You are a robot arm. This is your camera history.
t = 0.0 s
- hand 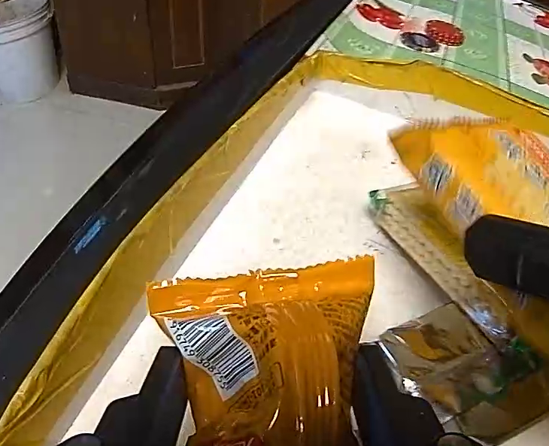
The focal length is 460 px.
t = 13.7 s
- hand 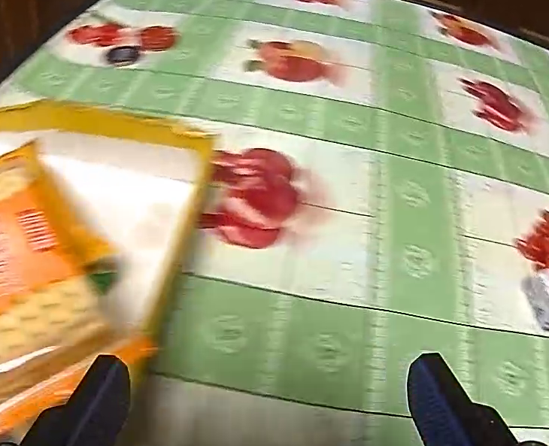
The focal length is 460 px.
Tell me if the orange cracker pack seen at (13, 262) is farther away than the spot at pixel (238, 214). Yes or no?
No.
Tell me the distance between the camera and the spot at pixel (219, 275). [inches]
9.4 inches.
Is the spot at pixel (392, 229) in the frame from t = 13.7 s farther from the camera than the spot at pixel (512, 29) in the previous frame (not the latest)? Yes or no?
No.
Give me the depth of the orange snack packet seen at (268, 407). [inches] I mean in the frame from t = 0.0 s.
4.1 inches.
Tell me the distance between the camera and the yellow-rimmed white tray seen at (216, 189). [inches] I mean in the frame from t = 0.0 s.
8.0 inches.
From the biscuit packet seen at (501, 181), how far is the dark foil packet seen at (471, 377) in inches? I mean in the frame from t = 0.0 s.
2.6 inches.
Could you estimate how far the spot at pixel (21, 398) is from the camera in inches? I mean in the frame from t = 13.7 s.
5.3 inches.
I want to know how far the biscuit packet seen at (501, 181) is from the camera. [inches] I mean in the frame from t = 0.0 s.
5.6 inches.
